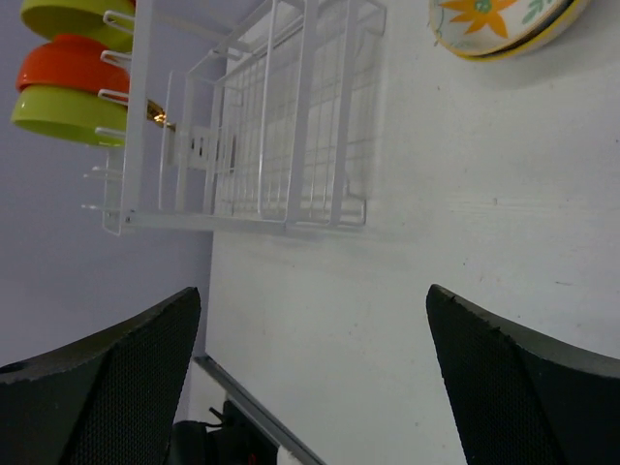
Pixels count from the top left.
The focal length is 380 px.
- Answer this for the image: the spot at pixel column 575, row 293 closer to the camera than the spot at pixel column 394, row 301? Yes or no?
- Yes
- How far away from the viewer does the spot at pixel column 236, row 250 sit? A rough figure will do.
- 73 centimetres
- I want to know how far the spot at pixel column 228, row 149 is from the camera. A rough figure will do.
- 75 centimetres
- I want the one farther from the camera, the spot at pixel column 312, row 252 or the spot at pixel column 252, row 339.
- The spot at pixel column 252, row 339
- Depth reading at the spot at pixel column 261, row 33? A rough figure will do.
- 62 centimetres
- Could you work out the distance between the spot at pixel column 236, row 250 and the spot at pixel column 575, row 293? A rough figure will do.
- 58 centimetres
